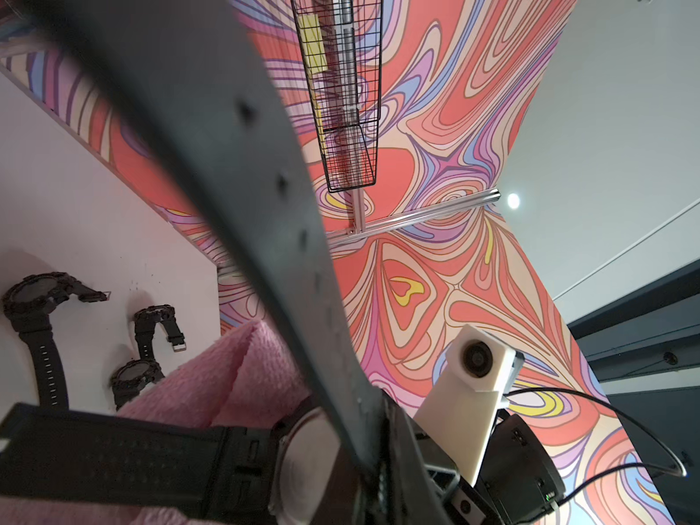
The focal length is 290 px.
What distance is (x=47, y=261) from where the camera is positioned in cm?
39.4

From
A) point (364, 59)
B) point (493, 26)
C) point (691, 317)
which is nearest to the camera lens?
point (364, 59)

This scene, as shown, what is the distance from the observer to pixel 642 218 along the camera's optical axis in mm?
1469

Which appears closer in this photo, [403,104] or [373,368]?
[403,104]

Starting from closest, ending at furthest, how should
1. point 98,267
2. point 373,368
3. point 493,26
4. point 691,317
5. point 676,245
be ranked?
point 98,267
point 493,26
point 373,368
point 676,245
point 691,317

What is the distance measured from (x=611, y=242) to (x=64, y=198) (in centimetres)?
235.7

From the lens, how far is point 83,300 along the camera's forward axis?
42.3cm

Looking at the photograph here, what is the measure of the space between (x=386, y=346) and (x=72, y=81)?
0.773 m

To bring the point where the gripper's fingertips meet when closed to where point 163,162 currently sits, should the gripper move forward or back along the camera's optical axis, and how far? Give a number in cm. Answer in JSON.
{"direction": "back", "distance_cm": 6.6}

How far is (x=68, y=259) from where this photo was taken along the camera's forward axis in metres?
0.425

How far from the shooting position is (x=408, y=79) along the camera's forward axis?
59.4cm

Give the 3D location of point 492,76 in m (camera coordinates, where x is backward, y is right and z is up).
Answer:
(-0.634, 0.324, 0.394)

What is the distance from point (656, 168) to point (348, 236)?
1.592 metres

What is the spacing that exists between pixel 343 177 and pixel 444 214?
0.424m

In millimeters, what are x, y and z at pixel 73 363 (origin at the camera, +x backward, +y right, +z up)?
(-392, -336, -116)

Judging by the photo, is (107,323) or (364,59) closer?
(107,323)

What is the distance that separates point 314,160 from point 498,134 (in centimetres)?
51.9

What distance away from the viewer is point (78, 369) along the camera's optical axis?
39.6cm

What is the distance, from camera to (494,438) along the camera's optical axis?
9.36 inches

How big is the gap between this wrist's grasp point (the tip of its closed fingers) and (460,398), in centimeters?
12.0

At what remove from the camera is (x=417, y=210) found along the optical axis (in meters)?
0.973

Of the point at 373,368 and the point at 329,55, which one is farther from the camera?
the point at 373,368

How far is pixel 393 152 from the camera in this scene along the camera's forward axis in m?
0.744

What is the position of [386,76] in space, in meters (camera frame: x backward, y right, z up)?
(-0.574, 0.074, 0.345)

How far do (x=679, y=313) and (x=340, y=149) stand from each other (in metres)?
2.700

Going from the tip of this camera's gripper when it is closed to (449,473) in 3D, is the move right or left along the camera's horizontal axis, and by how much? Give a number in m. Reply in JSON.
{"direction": "right", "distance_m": 0.047}

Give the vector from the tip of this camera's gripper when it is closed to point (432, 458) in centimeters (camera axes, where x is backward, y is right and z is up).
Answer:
(-6.6, 3.8, -5.3)
